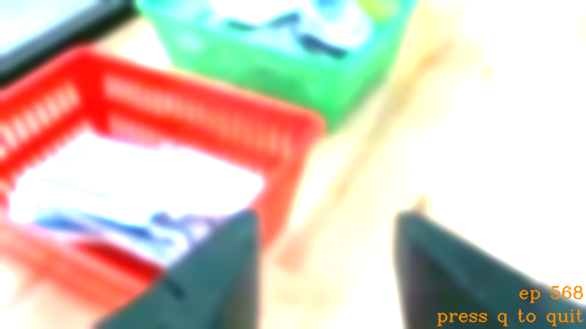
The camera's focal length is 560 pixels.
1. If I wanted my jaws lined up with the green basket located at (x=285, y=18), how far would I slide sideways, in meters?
Something like 0.008 meters to the left.
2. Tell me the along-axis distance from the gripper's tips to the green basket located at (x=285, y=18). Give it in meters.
I'd say 0.258 meters.
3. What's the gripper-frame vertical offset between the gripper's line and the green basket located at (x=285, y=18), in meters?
A correction of 0.005 meters up.
